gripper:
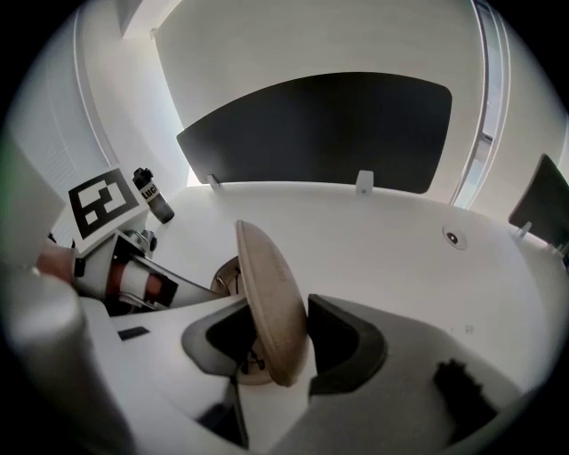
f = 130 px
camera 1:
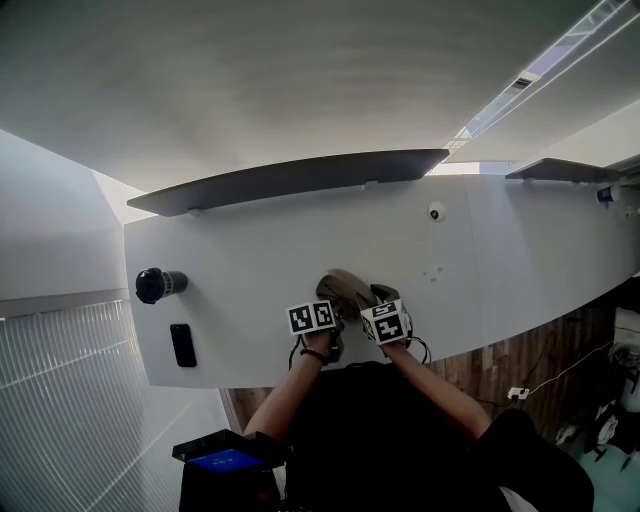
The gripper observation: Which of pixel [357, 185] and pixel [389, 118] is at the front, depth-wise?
The nearer to the camera, of pixel [357, 185] and pixel [389, 118], is pixel [389, 118].
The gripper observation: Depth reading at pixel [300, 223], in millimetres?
The range from the camera to pixel [300, 223] is 278 millimeters.
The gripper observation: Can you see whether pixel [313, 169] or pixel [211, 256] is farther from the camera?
Of pixel [313, 169] and pixel [211, 256], the one sitting further away is pixel [313, 169].
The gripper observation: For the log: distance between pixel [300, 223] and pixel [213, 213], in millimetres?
A string stretched from pixel [300, 223] to pixel [213, 213] would measure 264 millimeters.
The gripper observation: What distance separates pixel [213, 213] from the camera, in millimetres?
The depth of pixel [213, 213] is 372 millimeters.
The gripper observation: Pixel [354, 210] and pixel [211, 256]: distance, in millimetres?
A string stretched from pixel [354, 210] to pixel [211, 256] would measure 323 millimeters.
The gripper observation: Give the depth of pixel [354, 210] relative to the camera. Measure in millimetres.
In camera coordinates, pixel [354, 210] has a depth of 271 millimeters.
